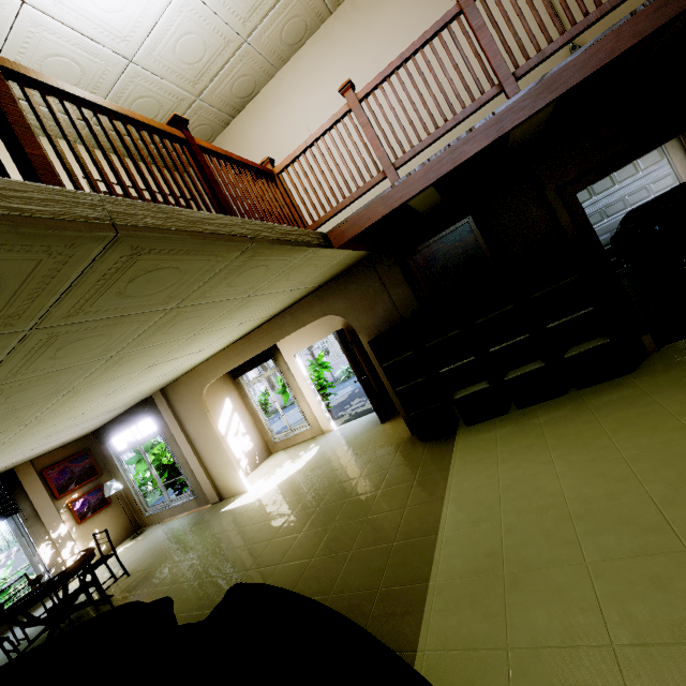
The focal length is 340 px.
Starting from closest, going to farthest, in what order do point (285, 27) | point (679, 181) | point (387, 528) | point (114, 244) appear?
point (114, 244), point (387, 528), point (285, 27), point (679, 181)

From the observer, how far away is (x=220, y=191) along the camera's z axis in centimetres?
276

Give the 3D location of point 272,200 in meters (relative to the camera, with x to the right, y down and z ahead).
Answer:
(-0.73, -1.47, 3.54)

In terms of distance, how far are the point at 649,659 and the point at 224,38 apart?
641cm

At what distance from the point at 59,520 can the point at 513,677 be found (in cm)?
971

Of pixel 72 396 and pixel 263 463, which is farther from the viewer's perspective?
pixel 263 463

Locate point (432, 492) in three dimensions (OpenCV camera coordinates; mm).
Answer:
(956, 1597, 3664)

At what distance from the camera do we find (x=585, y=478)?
2742 mm

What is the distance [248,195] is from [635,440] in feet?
13.1

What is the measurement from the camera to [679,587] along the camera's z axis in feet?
5.67

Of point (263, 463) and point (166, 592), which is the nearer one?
point (166, 592)

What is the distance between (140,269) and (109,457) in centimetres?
907

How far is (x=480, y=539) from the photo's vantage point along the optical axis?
106 inches

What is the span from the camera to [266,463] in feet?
28.7

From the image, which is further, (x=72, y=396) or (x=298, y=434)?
(x=298, y=434)

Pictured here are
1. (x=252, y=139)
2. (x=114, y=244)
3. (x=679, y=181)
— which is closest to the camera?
(x=114, y=244)

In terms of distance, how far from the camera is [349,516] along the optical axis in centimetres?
408

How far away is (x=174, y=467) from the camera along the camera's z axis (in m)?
9.33

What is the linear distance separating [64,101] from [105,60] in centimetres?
273

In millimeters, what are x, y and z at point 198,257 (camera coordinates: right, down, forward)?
(-933, -551, 2219)

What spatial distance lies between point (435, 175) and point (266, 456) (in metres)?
8.18

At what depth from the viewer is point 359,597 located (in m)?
2.77

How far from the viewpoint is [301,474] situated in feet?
21.3
